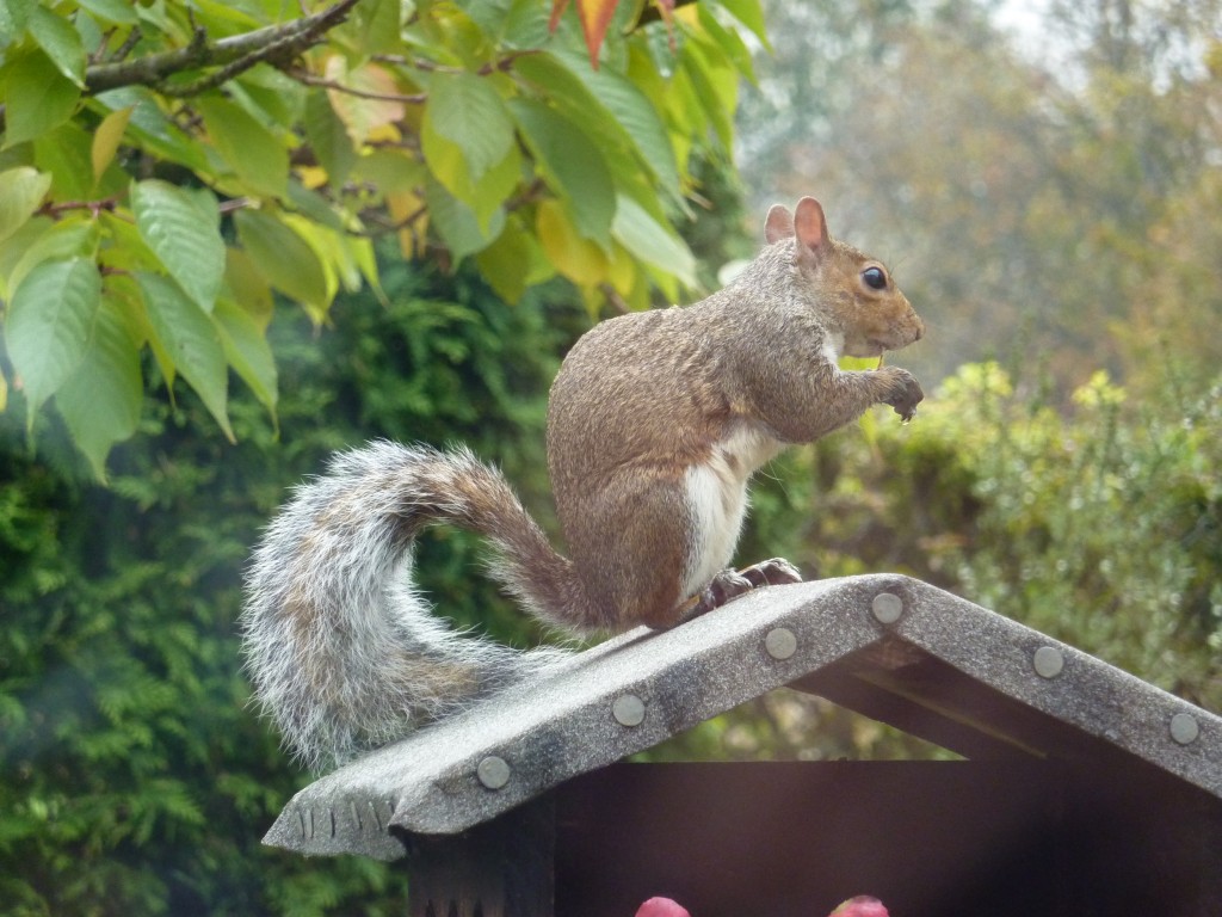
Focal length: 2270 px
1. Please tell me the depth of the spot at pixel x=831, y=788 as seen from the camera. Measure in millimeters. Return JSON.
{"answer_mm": 860}
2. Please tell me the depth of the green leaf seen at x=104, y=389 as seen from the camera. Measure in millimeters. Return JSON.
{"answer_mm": 808}
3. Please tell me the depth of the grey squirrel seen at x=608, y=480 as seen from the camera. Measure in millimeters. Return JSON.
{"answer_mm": 904}
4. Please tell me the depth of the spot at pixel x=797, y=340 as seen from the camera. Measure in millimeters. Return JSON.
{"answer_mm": 959}
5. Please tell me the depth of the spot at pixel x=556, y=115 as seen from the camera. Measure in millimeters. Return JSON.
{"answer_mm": 877}
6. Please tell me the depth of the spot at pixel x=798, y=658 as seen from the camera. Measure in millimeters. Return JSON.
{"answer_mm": 706}
